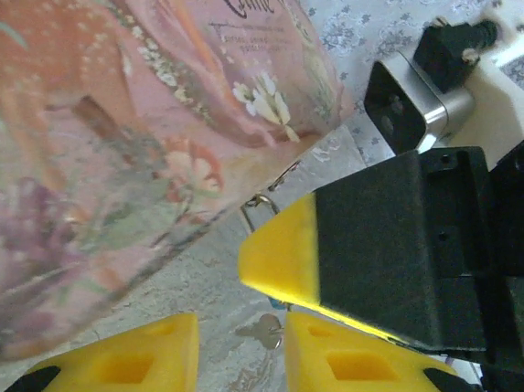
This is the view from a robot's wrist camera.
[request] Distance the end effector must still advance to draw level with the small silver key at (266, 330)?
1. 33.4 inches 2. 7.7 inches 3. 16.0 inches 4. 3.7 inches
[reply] 4
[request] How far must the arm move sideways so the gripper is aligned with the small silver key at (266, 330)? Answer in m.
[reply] Right by 0.016 meters.
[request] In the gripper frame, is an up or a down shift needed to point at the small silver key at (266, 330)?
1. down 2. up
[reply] 1
